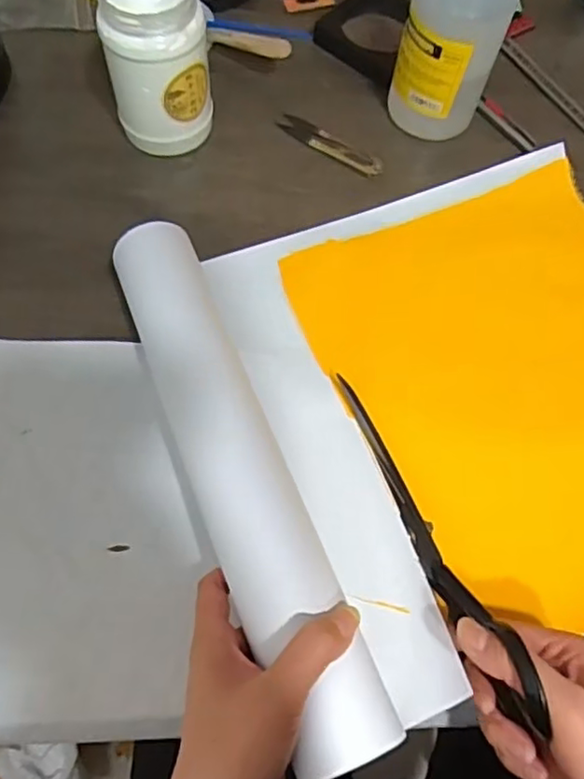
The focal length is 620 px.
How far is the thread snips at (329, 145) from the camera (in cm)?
54.6
